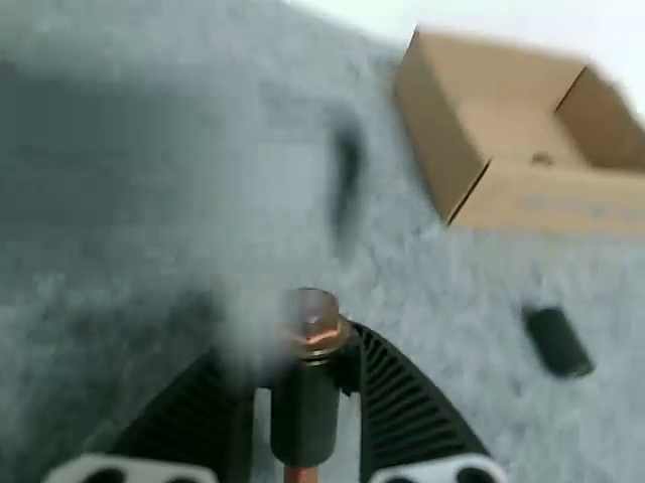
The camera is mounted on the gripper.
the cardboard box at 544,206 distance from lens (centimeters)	26.9
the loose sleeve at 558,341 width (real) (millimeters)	20
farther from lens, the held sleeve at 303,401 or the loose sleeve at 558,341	loose sleeve
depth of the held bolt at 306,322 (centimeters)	10.9
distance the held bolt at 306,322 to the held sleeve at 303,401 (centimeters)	2.0
